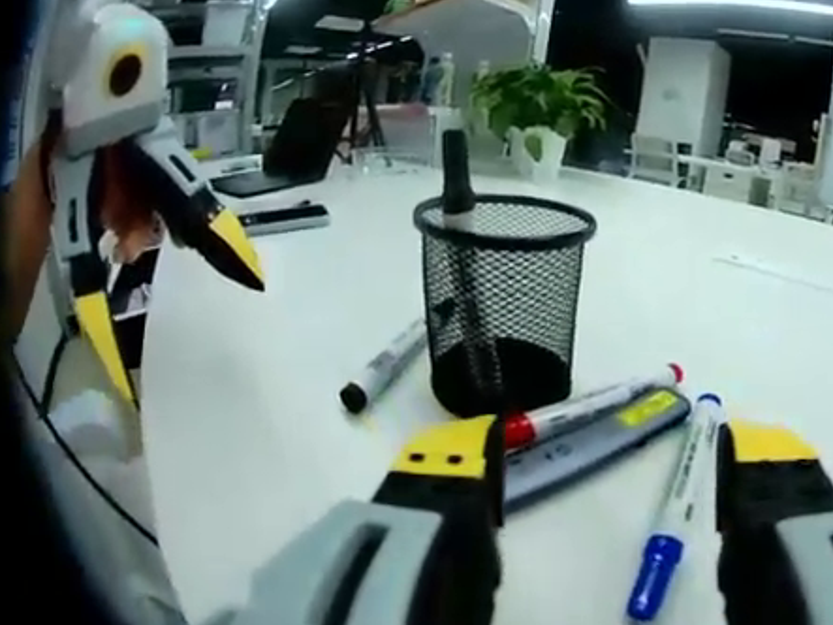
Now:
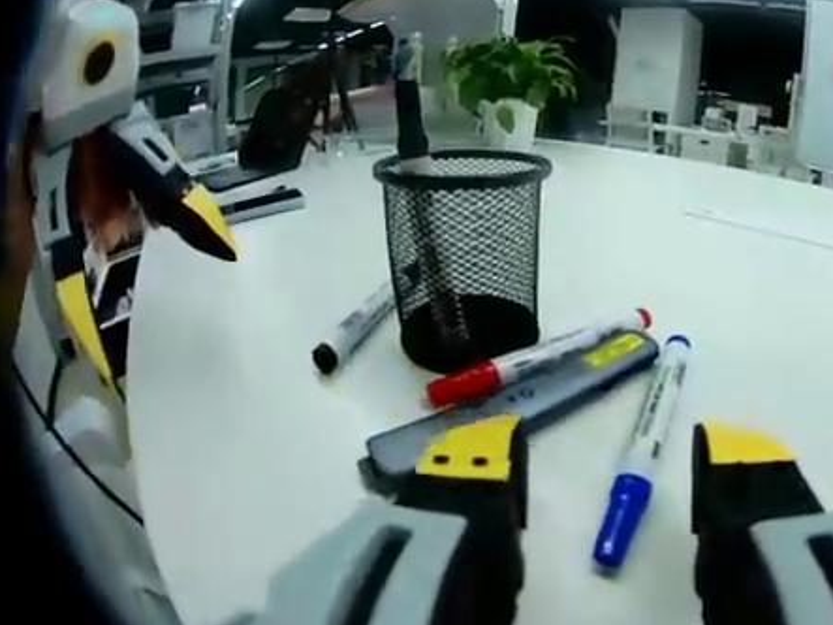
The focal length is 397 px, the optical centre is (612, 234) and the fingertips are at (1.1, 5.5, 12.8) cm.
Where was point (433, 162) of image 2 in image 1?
[476, 215]
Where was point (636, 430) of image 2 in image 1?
[669, 491]
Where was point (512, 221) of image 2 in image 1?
[555, 280]
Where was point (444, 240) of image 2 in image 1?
[486, 297]
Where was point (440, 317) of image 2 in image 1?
[477, 369]
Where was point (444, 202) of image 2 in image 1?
[489, 260]
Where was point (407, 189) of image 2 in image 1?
[449, 243]
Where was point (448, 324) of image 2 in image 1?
[484, 377]
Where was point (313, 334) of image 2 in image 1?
[339, 368]
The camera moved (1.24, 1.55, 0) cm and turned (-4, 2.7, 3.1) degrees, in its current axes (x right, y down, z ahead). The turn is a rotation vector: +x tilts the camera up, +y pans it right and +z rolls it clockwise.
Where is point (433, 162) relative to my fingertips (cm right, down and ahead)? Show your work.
Match in image 1: (476, 215)
Lens distortion: too large to triangulate
Depth ≈ 20.9 cm
Right of the camera ≈ -10.3 cm
Down from the camera ≈ -4.1 cm
From the fingertips = (right, down, depth) − fingertips = (-10.3, -4.1, 20.9) − (1.1, 5.5, 12.8) = (-11.4, -9.6, 8.1) cm
Would the fingertips close on that exact spot? no
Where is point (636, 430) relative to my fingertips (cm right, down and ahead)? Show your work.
Match in image 1: (669, 491)
Lens distortion: too large to triangulate
Depth ≈ 14.3 cm
Right of the camera ≈ 0.9 cm
Down from the camera ≈ 7.7 cm
From the fingertips = (right, down, depth) − fingertips = (0.9, 7.7, 14.3) − (1.1, 5.5, 12.8) = (-0.2, 2.2, 1.5) cm
Would the fingertips close on that exact spot? no
